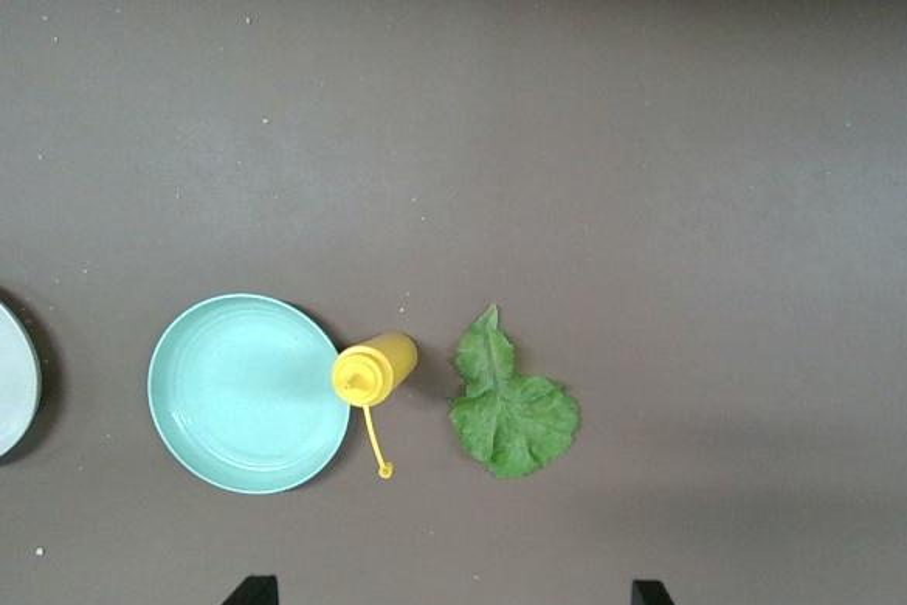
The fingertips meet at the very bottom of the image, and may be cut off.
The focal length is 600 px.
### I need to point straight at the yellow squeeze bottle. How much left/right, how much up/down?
83 mm left, then 29 mm up

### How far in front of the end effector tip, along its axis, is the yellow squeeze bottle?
289 mm

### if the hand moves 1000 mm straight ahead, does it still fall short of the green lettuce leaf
no

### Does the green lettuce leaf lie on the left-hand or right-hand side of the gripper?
right

